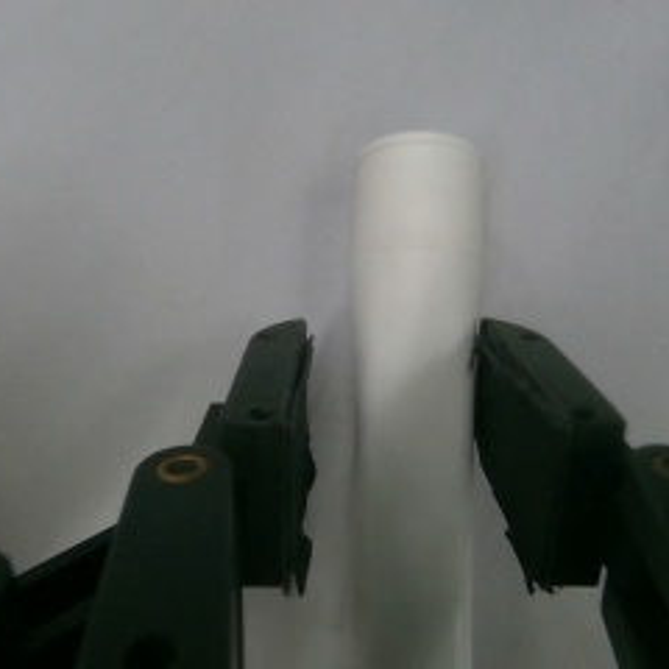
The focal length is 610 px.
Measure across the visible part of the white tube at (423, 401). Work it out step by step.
Actual size ≈ 1.6 cm
Edge pixels: (356, 401), (468, 401)
Apparent size = 468 - 356 = 112 px
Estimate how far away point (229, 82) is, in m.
0.135
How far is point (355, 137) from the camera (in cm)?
13.1
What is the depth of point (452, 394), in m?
0.086
